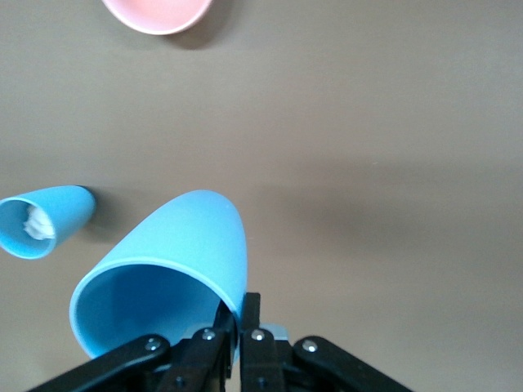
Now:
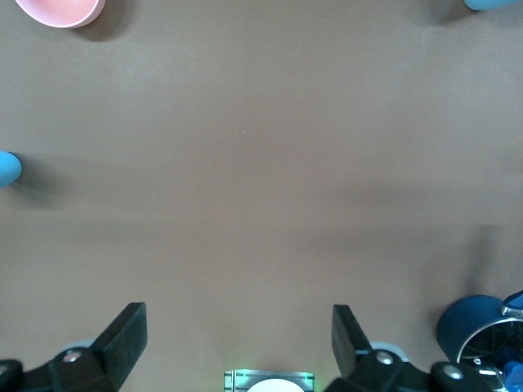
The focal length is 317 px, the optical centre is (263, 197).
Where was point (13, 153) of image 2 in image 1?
[85, 187]
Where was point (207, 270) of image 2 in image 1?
[309, 325]
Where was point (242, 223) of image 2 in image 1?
[358, 272]
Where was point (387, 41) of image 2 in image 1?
out of view
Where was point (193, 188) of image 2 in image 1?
[301, 230]
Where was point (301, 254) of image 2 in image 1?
[427, 309]
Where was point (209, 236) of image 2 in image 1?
[315, 286]
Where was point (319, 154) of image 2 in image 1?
[467, 191]
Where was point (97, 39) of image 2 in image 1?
[194, 47]
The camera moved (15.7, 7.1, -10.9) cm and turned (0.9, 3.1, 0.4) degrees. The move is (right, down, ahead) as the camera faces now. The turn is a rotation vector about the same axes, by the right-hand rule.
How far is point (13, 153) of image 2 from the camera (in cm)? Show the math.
Same point in image 1: (85, 187)
Lens distortion: small
Corrected for the turn = (85, 187) rotated by (-0.9, -3.1, -0.4) degrees = (62, 193)
Disparity in x = 62 − 13 = 49 px
Pixels from centre = 62 − 263 = -201 px
Depth = (focal length × move right − pixels from centre × move ahead) ÷ disparity = (317 × 15.7 − (-201) × (-10.9)) ÷ 49 = (4976.9 − 2190.9) ÷ 49 = 2786 ÷ 49 = 56.9 cm
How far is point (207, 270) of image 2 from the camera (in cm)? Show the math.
Same point in image 1: (309, 325)
Lens distortion: small
Corrected for the turn = (309, 325) rotated by (-0.9, -3.1, -0.4) degrees = (293, 330)
Disparity in x = 293 − 207 = 86 px
Pixels from centre = 293 − 263 = 30 px
Depth = (focal length × move right − pixels from centre × move ahead) ÷ disparity = (317 × 15.7 − 30 × (-10.9)) ÷ 86 = (4976.9 − (-327)) ÷ 86 = 5303.9 ÷ 86 = 61.7 cm
